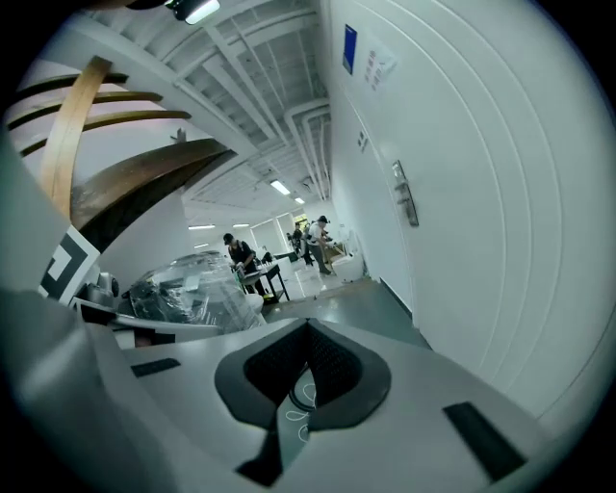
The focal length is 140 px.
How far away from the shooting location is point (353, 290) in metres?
1.90

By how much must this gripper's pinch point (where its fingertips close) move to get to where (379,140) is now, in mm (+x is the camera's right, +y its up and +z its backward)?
(400, 654, -547)

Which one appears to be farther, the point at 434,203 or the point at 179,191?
the point at 179,191

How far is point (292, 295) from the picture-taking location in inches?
112.29

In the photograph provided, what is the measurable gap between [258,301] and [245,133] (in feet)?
7.10

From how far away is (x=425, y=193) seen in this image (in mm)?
486

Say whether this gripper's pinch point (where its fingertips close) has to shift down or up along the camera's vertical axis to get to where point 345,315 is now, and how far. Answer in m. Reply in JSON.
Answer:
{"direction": "down", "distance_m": 0.653}

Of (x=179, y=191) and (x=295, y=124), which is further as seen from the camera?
(x=179, y=191)

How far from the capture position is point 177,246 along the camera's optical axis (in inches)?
67.55

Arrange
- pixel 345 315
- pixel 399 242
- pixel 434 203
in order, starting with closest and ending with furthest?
pixel 434 203 < pixel 399 242 < pixel 345 315

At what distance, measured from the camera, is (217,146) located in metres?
1.30

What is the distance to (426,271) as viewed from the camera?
0.64 meters

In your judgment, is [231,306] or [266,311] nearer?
[231,306]

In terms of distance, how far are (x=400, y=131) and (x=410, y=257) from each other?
2.293ft

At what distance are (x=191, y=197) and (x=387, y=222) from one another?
317.5 centimetres

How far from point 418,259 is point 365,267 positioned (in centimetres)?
215.1

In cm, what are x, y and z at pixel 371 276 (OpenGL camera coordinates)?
(112.3, -52.5, -249.2)

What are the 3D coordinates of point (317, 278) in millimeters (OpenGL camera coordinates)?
(201, -771, -3567)

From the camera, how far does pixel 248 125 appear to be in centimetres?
150.9

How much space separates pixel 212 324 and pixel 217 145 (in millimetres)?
1817

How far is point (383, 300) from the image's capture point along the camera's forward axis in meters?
1.40

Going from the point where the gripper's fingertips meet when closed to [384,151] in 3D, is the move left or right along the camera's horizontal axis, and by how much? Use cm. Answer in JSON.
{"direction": "right", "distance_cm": 42.4}

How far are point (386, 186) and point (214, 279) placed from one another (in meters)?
1.31

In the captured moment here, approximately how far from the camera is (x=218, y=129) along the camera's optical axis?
1.15 metres

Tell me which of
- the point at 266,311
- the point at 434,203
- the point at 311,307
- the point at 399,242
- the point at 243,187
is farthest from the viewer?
the point at 243,187

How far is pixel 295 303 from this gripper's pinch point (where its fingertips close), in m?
2.14

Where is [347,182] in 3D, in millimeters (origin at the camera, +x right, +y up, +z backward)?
(549, 925, -1914)
